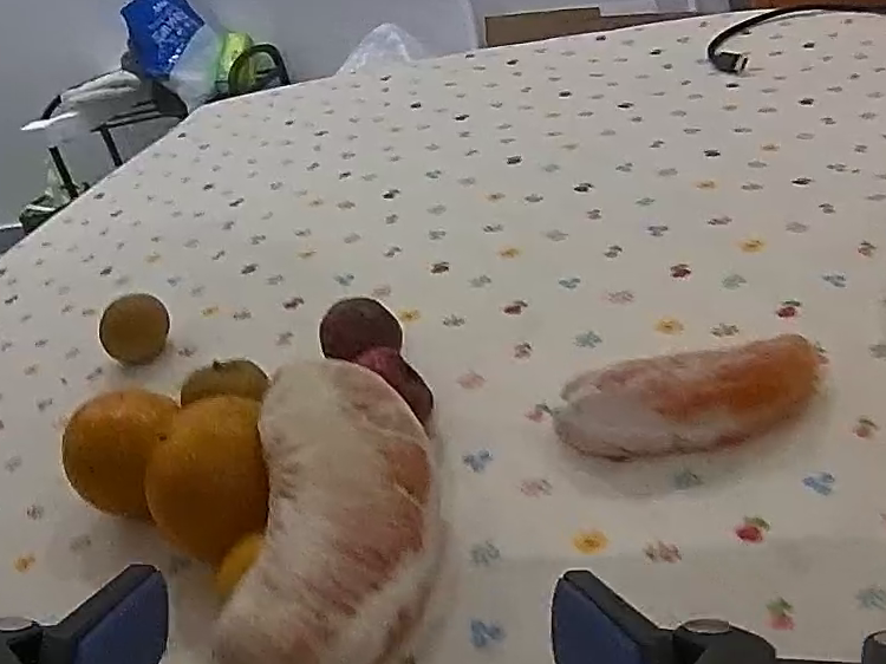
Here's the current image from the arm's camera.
**Is the smaller segment wider than what fits between fingers that open to 10 millimetres? Write 1 for yes and 0 for no.**
1

**In the image, to move the pomelo wedge to the smaller segment, is the direction down or up?**
Up

**To end up at the pomelo wedge, should the smaller segment be nudged left or right?**
Left

